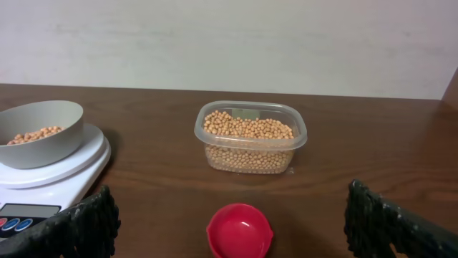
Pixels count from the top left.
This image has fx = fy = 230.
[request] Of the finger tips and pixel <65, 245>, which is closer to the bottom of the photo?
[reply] pixel <65, 245>
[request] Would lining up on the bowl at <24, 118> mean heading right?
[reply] no
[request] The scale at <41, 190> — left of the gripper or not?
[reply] yes
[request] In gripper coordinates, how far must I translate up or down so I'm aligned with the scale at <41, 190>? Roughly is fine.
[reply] 12 centimeters down
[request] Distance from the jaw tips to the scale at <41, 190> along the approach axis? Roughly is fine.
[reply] 15 centimeters
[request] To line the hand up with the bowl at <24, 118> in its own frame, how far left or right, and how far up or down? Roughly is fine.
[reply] 30 centimeters left, 6 centimeters down
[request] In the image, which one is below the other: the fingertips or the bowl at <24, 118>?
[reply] the fingertips
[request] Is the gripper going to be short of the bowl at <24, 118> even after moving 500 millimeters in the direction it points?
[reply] no
